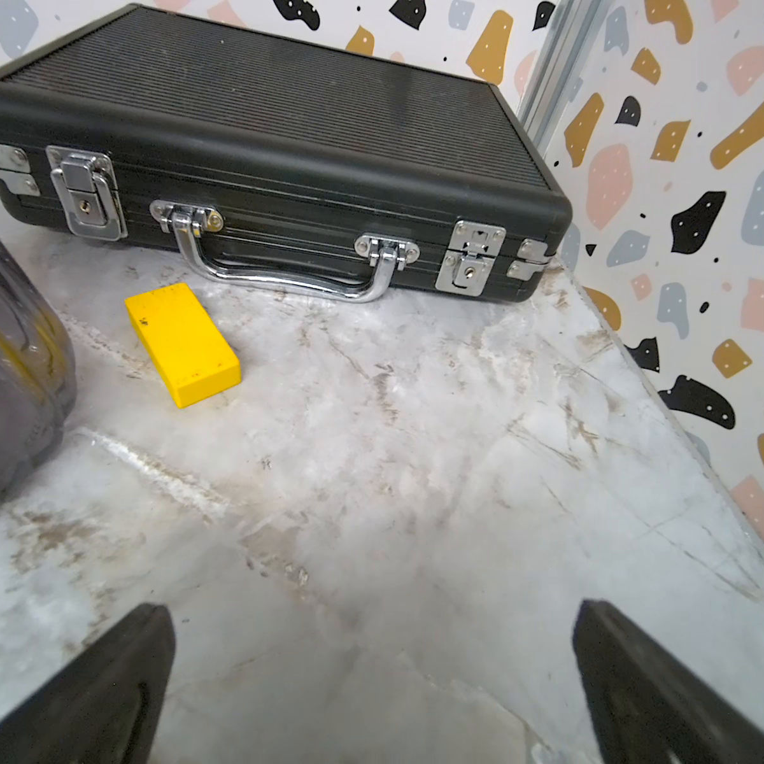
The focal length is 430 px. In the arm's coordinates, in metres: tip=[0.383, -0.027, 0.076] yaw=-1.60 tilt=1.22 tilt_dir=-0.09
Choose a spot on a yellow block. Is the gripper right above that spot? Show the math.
Yellow block: at (196, 361)
Where the gripper would land: (346, 683)
Offset right in the picture ~ -0.074 m
Offset up in the picture ~ 0.105 m
Picture right, in the arm's axes = (cos(yaw), sin(yaw)) = (cos(-1.60), sin(-1.60)) = (-0.029, -1.000)
Picture up, in the arm's axes = (-sin(yaw), cos(yaw)) = (1.000, -0.029)
Move = offset right * picture right + offset up * picture up = -0.074 * (-0.029, -1.000) + 0.105 * (1.000, -0.029) = (0.107, 0.071) m
New position = tip + move = (0.383, -0.027) + (0.107, 0.071) = (0.490, 0.044) m
Length of the move = sqrt(0.107**2 + 0.071**2) = 0.128 m
Lined up (within 0.02 m)? 0.128 >= 0.02, so no
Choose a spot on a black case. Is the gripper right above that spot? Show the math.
Black case: at (328, 144)
Where the gripper would land: (346, 683)
Offset right in the picture ~ -0.030 m
Offset up in the picture ~ 0.201 m
Picture right, in the arm's axes = (cos(yaw), sin(yaw)) = (cos(-1.60), sin(-1.60)) = (-0.029, -1.000)
Picture up, in the arm's axes = (-sin(yaw), cos(yaw)) = (1.000, -0.029)
Move = offset right * picture right + offset up * picture up = -0.030 * (-0.029, -1.000) + 0.201 * (1.000, -0.029) = (0.202, 0.024) m
New position = tip + move = (0.383, -0.027) + (0.202, 0.024) = (0.585, -0.003) m
Length of the move = sqrt(0.202**2 + 0.024**2) = 0.203 m
Lined up (within 0.02 m)? 0.203 >= 0.02, so no
